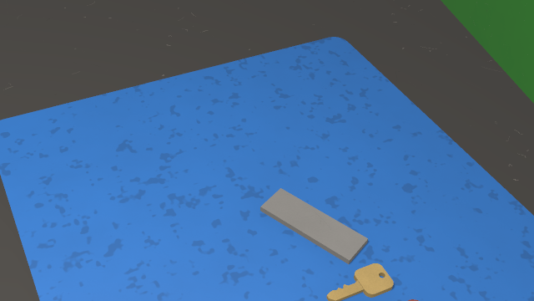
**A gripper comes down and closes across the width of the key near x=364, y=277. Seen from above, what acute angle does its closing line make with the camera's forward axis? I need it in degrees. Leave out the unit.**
26

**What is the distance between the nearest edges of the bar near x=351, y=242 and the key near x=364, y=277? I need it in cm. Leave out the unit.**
0.8

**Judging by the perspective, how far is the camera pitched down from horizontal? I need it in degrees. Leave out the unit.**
42

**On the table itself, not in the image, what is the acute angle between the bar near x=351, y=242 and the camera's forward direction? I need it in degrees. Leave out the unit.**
55

